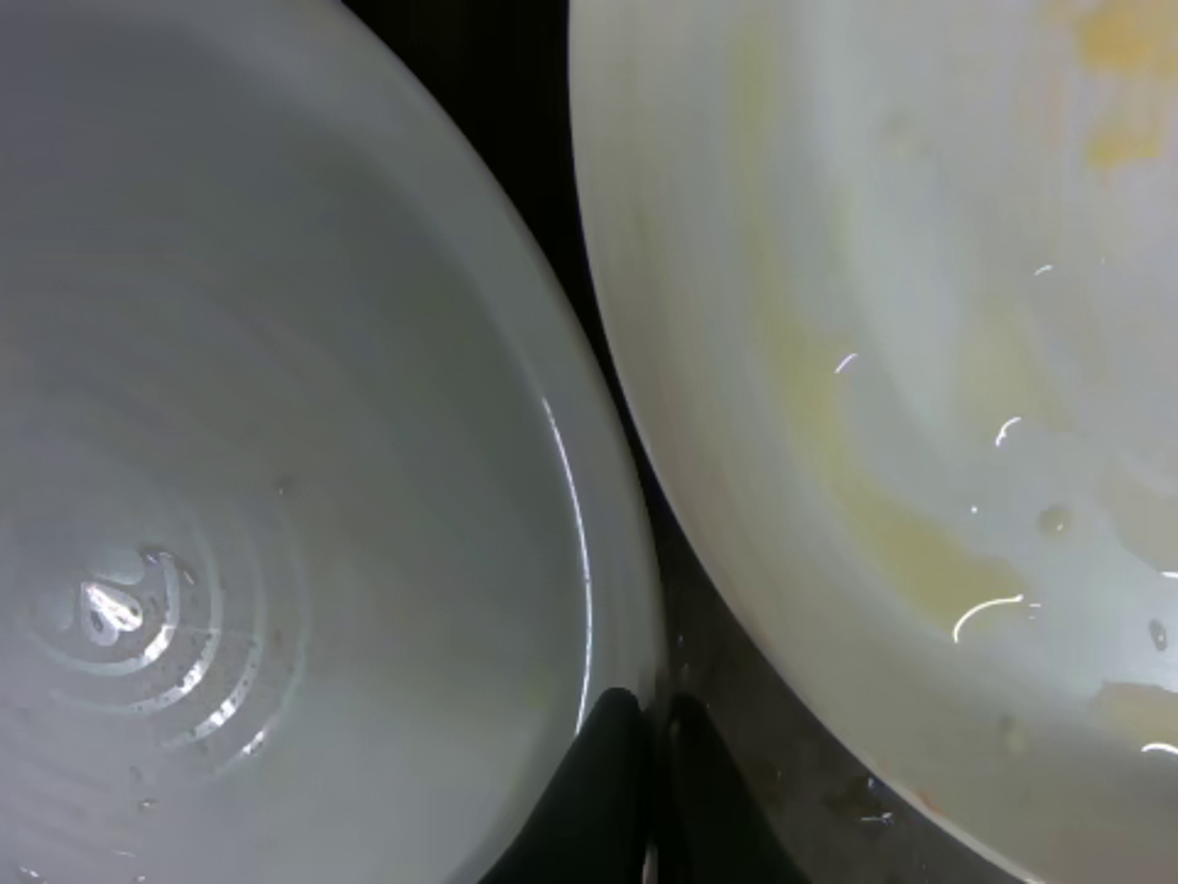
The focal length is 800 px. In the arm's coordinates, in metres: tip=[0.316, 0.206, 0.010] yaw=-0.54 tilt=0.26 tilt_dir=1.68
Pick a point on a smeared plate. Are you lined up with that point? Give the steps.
Smeared plate: pixel (1024, 369)
Going straight down, the gripper lands at: (661, 681)
Offset right in the picture ≈ 0.041 m
Offset up in the picture ≈ 0.042 m
Picture right, in the arm's axes = (cos(yaw), sin(yaw)) = (cos(-0.54), sin(-0.54)) = (0.858, -0.514)
Picture up, in the arm's axes = (-sin(yaw), cos(yaw)) = (0.514, 0.858)
Move = offset right * picture right + offset up * picture up = 0.041 * (0.858, -0.514) + 0.042 * (0.514, 0.858) = (0.057, 0.015) m
Goal = tip + move = (0.316, 0.206) + (0.057, 0.015) = (0.373, 0.221) m
Length of the move = sqrt(0.057^2 + 0.015^2) = 0.059 m
Lined up (within 0.02 m)? 0.059 >= 0.02, so no
